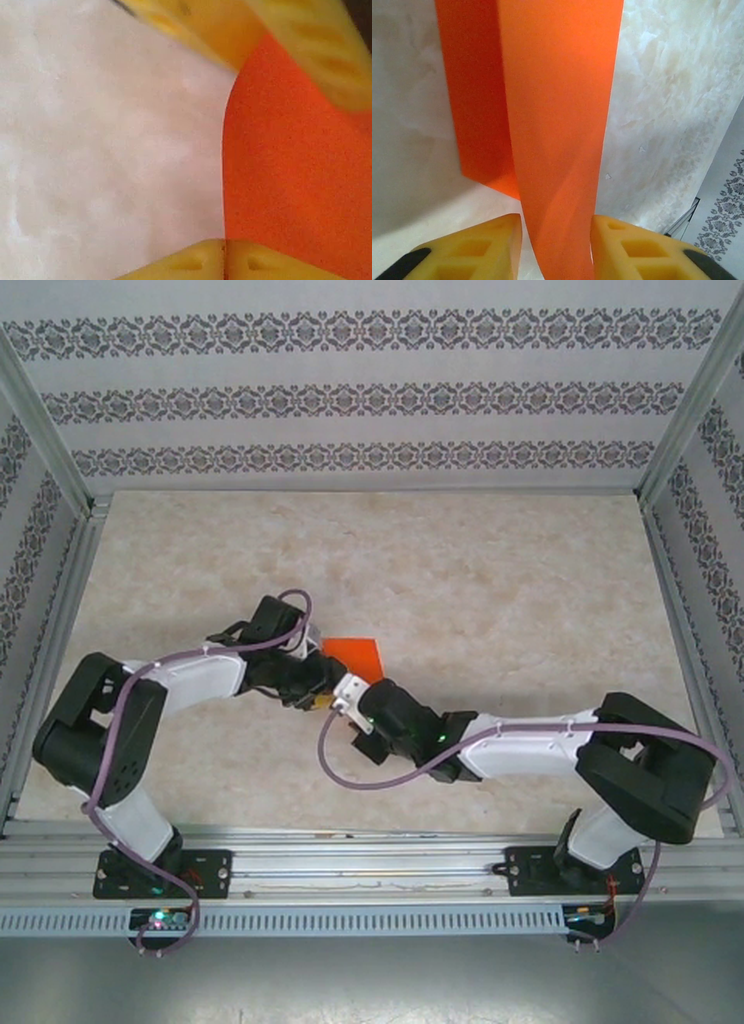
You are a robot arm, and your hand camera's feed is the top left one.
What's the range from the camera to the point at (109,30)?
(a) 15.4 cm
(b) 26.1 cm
a

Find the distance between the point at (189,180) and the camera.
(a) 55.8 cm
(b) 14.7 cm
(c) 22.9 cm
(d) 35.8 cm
b

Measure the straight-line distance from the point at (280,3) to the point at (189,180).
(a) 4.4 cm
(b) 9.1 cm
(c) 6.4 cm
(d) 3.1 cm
b

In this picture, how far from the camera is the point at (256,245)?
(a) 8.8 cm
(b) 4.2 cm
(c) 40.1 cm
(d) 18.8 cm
a

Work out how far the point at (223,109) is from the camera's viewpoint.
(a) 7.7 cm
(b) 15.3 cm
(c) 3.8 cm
b

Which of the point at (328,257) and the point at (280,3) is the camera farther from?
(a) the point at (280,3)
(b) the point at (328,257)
b

